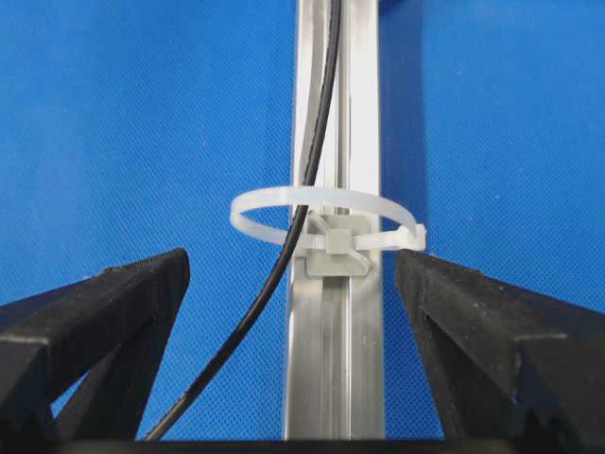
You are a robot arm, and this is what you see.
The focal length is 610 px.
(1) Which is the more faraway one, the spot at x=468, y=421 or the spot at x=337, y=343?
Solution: spot at x=337, y=343
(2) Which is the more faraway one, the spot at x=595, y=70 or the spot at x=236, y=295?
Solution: spot at x=595, y=70
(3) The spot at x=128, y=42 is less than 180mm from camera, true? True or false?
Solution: False.
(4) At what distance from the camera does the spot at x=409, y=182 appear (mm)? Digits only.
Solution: 232
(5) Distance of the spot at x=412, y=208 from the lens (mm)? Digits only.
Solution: 229
